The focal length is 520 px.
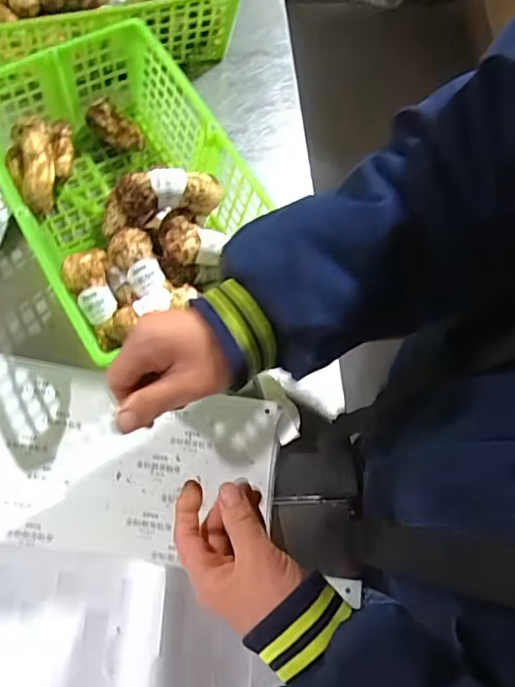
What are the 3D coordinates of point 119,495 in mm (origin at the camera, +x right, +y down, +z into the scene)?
(-134, 146, 478)

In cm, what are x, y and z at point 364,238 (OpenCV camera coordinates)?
(5.9, -6.1, 32.6)

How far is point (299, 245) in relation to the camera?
322 millimetres

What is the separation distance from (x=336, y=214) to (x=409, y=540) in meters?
0.23

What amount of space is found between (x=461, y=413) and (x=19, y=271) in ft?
1.45

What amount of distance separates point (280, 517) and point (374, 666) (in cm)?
24.4

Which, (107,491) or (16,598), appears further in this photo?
(107,491)

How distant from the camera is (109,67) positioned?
56.8cm

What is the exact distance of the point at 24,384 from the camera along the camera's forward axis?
0.50 m

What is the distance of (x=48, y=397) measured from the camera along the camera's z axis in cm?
50.0

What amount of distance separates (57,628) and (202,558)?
0.18m

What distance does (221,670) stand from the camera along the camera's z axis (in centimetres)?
41.0

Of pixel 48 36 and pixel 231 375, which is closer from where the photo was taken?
pixel 231 375

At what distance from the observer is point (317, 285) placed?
1.051 ft

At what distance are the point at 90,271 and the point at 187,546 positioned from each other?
10.09 inches

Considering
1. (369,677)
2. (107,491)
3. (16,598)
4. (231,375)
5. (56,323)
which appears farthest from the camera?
(56,323)

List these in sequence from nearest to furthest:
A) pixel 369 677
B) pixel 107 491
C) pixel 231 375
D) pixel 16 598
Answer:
pixel 369 677, pixel 231 375, pixel 16 598, pixel 107 491

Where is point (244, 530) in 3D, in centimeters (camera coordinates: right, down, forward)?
(-1.1, 11.9, 32.9)

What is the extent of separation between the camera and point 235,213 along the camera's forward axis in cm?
55.2

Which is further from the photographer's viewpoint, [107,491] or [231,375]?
[107,491]

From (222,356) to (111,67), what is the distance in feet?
1.38

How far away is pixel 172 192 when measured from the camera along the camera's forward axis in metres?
0.49

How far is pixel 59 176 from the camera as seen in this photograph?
54.5 centimetres
